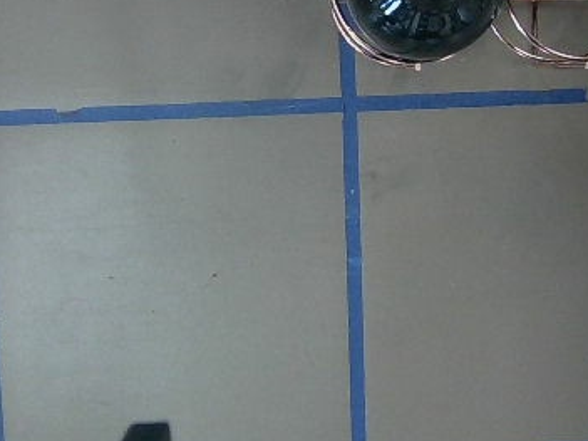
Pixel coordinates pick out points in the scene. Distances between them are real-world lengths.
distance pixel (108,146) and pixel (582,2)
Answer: roughly 320 mm
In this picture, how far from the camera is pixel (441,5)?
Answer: roughly 306 mm
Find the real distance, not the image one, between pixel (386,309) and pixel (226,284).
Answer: roughly 107 mm
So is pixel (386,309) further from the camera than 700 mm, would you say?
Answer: no
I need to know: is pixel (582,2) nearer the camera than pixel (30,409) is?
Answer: yes
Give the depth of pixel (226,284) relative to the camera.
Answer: roughly 524 mm
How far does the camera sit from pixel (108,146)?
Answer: roughly 512 mm
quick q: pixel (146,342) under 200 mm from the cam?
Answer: no
